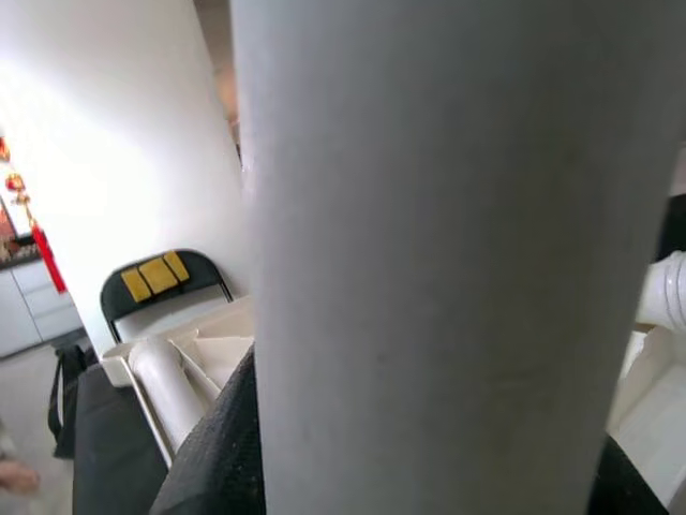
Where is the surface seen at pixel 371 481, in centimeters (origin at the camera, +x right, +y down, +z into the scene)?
(0.4, 3.4, 6.5)

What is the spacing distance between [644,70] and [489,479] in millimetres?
57

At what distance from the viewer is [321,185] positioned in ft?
0.173

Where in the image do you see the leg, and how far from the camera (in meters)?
(429, 269), 0.053 meters

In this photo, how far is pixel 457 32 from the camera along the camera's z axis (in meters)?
0.044

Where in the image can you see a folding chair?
(161,281)

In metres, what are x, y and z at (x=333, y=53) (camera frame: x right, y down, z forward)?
(-0.001, -0.022, 0.048)

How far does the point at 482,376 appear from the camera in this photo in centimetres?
5.8

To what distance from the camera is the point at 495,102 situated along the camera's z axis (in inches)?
1.80

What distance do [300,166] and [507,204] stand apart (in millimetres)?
25

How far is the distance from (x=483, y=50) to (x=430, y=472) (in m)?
0.056

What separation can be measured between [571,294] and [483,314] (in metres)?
0.011

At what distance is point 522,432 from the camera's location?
0.063 m

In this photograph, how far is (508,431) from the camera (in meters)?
0.062

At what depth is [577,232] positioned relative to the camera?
5.2 cm

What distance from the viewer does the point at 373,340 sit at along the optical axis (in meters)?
0.057
